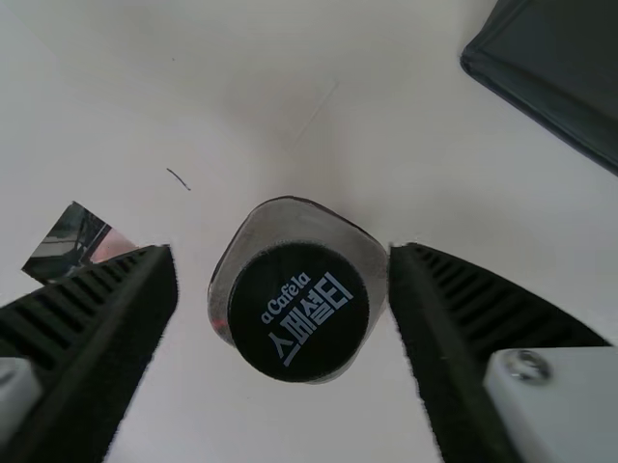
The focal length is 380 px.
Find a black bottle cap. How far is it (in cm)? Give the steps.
Pixel: (299, 303)
Endpoints: (228, 312), (368, 312)
Size in pixels = 368 − 228 = 140 px
True size ≈ 3.8 cm
Distance from the camera = focal length × true size ÷ size in pixels = 380 × 3.8 ÷ 140 = 10.3 cm
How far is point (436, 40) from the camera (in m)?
0.274
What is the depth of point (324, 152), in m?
0.270
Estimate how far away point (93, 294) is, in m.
0.088
